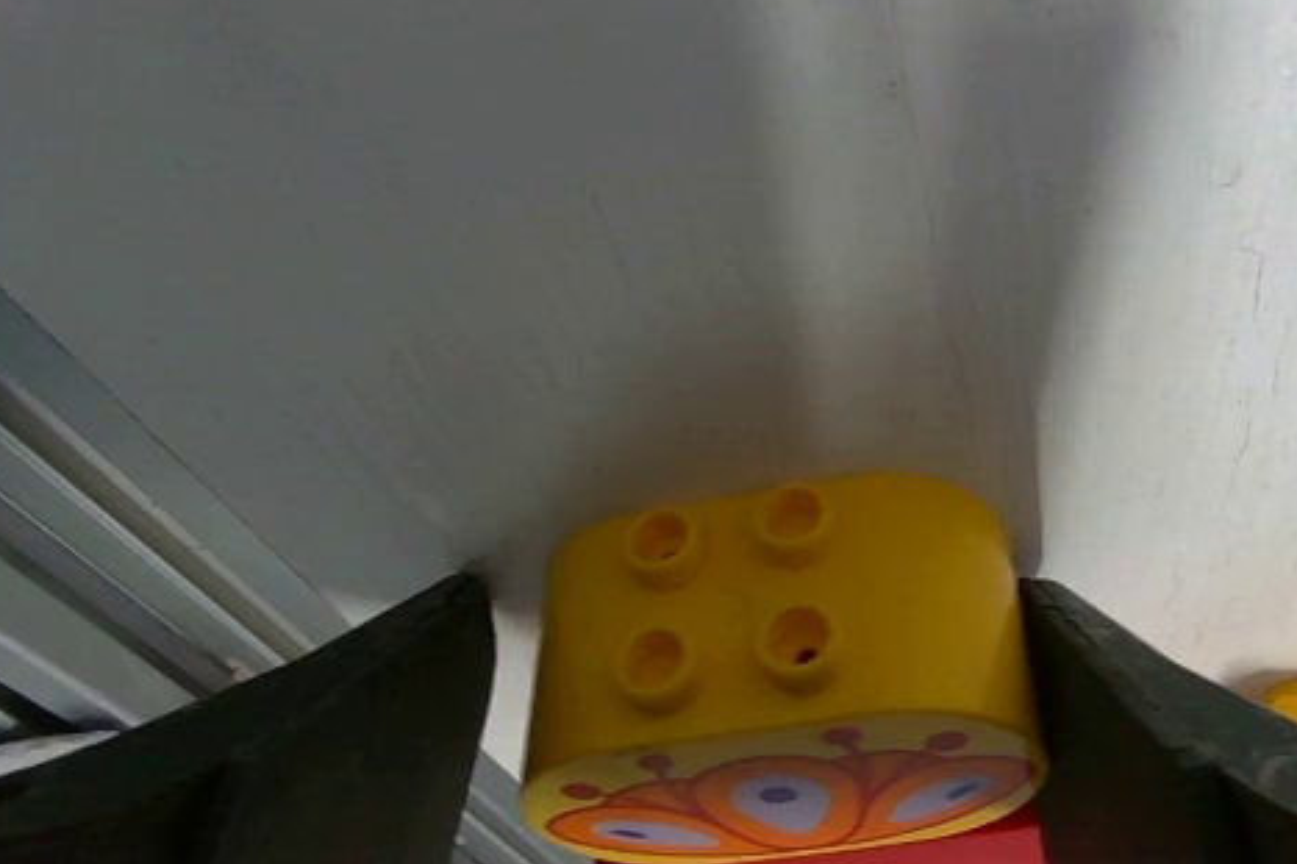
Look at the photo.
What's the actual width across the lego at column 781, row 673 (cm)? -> 5.6 centimeters
